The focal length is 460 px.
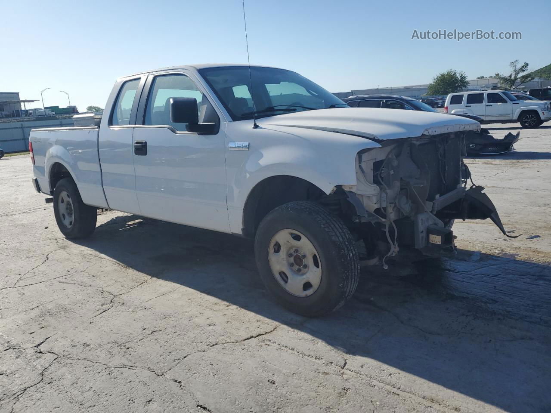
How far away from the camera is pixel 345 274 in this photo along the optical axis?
3.35 meters

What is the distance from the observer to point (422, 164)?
376cm

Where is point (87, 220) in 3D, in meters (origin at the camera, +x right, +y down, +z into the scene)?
(-2.56, 0.20, 6.23)

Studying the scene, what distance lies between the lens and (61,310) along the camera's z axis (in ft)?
13.5

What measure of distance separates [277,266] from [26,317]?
88.9 inches

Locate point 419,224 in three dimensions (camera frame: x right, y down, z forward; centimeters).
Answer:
(115, 14, 366)

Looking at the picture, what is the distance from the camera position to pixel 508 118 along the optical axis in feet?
73.9

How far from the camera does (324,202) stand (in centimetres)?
389

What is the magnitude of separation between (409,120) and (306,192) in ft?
3.46

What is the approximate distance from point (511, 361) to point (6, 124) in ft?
148

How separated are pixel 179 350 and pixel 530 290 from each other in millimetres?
3037

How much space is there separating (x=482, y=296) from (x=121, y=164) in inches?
155

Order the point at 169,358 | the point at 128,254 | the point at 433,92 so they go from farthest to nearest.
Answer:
the point at 433,92
the point at 128,254
the point at 169,358

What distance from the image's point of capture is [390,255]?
3.70m

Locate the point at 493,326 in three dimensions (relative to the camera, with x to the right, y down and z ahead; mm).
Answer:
(1625, 895, 3418)

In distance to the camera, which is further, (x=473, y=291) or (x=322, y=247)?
(x=473, y=291)

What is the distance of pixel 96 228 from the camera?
23.3ft

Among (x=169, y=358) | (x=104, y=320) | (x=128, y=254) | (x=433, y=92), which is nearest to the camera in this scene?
(x=169, y=358)

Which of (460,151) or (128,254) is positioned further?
(128,254)

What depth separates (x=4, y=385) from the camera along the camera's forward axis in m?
3.01

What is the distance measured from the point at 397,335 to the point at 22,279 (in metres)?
3.98

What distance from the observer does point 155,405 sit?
2707 mm

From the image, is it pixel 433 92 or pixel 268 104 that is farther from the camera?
pixel 433 92
